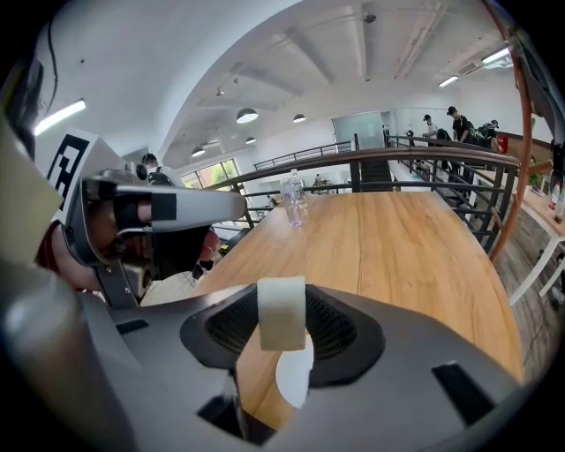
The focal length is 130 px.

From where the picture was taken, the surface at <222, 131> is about 4.47 m away.
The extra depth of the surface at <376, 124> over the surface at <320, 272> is 3.88 m.
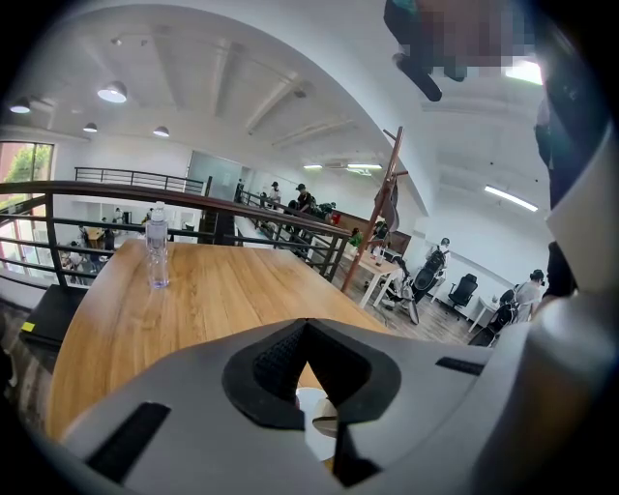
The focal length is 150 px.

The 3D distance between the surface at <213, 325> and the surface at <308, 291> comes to 0.40 m.
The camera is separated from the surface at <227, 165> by 5.18 m.
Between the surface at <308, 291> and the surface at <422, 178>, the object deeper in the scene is the surface at <422, 178>.
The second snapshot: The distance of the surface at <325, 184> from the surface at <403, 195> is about 3.13 m.
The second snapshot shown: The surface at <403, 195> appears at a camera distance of 3.85 m.
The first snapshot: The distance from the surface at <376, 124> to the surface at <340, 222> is 6.70 m.
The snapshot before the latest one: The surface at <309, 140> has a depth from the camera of 5.33 m.
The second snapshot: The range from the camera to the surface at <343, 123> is 2.69 m.
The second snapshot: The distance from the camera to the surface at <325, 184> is 5.81 m.
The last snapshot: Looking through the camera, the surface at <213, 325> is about 0.32 m away.
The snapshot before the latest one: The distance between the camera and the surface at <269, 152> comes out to 6.21 m.
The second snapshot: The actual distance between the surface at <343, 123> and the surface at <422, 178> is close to 2.12 m.
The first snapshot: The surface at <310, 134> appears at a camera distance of 5.18 m.
